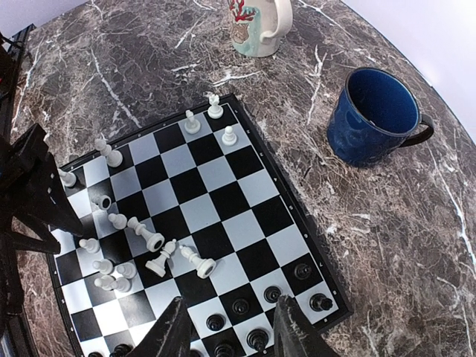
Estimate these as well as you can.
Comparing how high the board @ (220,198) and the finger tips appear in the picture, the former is higher.
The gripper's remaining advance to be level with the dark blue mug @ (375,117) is 0.22m.
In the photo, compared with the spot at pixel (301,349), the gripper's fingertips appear higher.
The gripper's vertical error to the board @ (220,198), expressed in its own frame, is 0.04m down.
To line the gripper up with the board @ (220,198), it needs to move 0.01m left.
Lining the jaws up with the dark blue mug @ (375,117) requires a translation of 0.18m right and 0.04m up.
